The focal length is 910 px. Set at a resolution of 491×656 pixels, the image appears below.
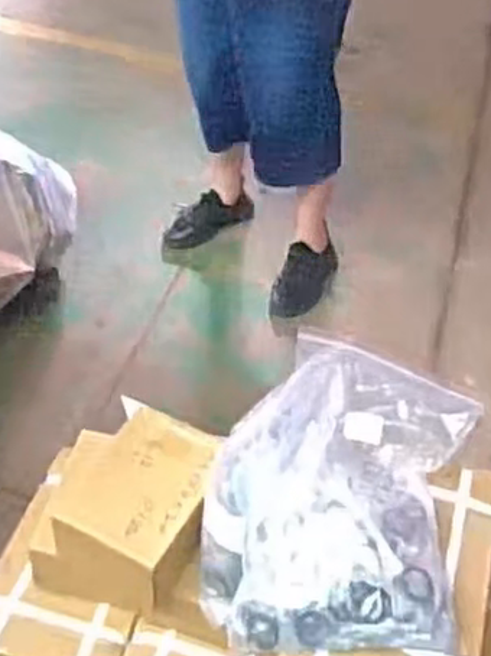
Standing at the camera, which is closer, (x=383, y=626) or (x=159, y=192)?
(x=383, y=626)

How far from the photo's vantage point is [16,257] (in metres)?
1.827

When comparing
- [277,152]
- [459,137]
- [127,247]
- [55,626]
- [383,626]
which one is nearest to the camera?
[383,626]

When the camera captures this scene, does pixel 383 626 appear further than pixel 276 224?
No

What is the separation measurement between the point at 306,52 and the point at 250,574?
3.472 ft

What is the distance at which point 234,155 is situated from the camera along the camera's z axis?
2.192 metres

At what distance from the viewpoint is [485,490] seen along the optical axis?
1154 millimetres

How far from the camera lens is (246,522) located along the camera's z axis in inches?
40.91

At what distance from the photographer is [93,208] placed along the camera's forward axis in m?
2.077

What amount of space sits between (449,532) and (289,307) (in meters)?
1.067

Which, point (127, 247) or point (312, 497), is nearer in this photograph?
point (312, 497)

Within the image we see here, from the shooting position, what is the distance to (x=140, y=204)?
7.148 ft

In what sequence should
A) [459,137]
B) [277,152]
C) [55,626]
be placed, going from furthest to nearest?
[459,137] > [277,152] > [55,626]

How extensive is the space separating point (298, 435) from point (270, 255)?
1.101 metres

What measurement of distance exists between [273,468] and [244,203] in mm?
1223

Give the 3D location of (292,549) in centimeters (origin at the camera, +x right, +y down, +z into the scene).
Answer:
(5.1, 23.4, 100.5)

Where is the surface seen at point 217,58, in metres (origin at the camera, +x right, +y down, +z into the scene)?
(-0.056, -0.528, 1.754)

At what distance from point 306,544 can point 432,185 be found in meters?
1.559

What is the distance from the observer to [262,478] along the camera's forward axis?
1.044 metres

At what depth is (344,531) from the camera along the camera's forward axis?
1.017 metres

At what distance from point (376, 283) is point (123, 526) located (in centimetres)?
114.2

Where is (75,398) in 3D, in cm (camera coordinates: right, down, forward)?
(-35.1, 14.2, 193.5)

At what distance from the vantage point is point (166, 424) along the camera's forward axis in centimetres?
124.2
